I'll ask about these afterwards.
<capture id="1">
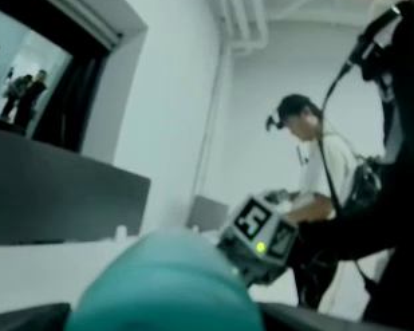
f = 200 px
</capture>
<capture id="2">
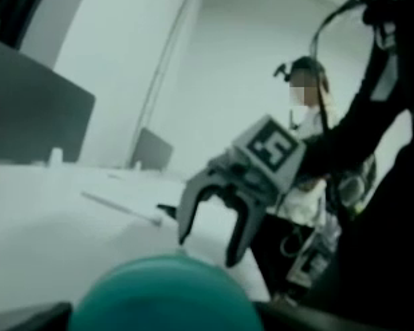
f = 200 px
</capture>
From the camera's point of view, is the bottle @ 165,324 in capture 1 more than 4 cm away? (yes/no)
yes
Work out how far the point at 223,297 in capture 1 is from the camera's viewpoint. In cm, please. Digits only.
6.6
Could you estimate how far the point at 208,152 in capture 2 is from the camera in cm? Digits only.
189.7
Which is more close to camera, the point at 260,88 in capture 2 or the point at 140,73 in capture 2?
point at 140,73 in capture 2
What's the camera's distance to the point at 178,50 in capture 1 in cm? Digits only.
125.9
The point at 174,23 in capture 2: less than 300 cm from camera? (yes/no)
yes
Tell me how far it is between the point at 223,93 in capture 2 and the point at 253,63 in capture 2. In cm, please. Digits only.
42.5
